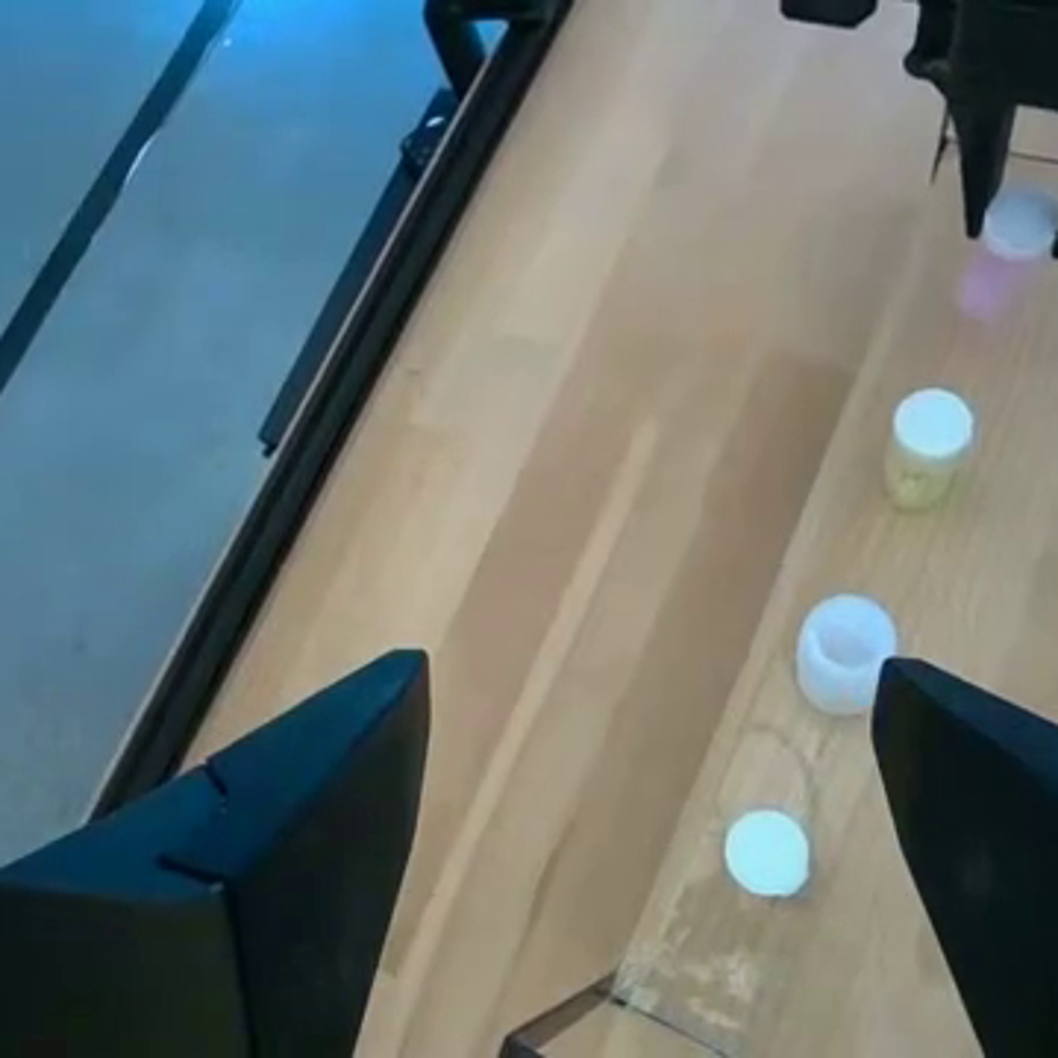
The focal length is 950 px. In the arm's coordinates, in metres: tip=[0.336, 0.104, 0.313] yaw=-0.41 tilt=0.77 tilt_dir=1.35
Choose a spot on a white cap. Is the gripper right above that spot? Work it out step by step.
White cap: pixel (768, 841)
Where the gripper would land: (731, 857)
Error right in the image: about 0.012 m
Error up in the image: about 0.005 m
Image right, in the arm's axes = (cos(yaw), sin(yaw)) = (cos(-0.41), sin(-0.41)) = (0.917, -0.399)
Image up, in the arm's axes = (-sin(yaw), cos(yaw)) = (0.399, 0.917)
Move = error right * image right + error up * image up = 0.012 * (0.917, -0.399) + 0.005 * (0.399, 0.917) = (0.013, 0.000) m
New position = tip + move = (0.336, 0.104) + (0.013, 0.000) = (0.349, 0.104) m
Length of the move = sqrt(0.013^2 + 0.000^2) = 0.013 m
Lined up (within 0.02 m)? 0.013 < 0.02, so yes
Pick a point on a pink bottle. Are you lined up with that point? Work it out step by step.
Pink bottle: pixel (1021, 216)
Where the gripper would land: (731, 857)
Error right in the image: about 0.121 m
Error up in the image: about 0.218 m
Image right, in the arm's axes = (cos(yaw), sin(yaw)) = (cos(-0.41), sin(-0.41)) = (0.917, -0.399)
Image up, in the arm's axes = (-sin(yaw), cos(yaw)) = (0.399, 0.917)
Move = error right * image right + error up * image up = 0.121 * (0.917, -0.399) + 0.218 * (0.399, 0.917) = (0.198, 0.152) m
New position = tip + move = (0.336, 0.104) + (0.198, 0.152) = (0.534, 0.256) m
Length of the move = sqrt(0.198^2 + 0.152^2) = 0.250 m
Lined up (within 0.02 m)? 0.250 >= 0.02, so no
